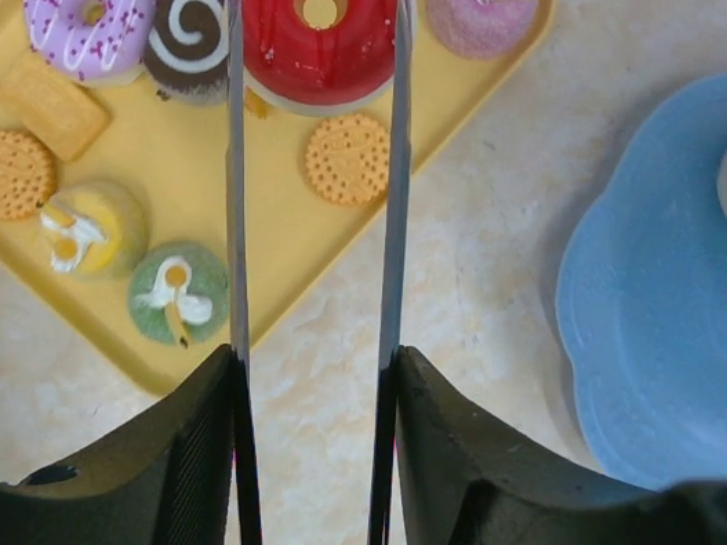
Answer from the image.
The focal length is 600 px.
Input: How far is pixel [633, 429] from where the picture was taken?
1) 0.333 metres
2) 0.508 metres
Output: 1
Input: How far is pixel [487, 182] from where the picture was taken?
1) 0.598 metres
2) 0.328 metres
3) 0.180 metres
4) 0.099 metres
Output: 2
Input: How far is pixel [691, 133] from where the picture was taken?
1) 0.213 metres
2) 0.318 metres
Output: 2
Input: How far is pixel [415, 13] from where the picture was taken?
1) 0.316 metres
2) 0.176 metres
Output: 1
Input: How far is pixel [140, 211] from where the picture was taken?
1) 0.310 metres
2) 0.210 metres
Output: 1
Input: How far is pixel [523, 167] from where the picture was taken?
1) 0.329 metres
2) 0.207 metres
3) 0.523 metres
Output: 1
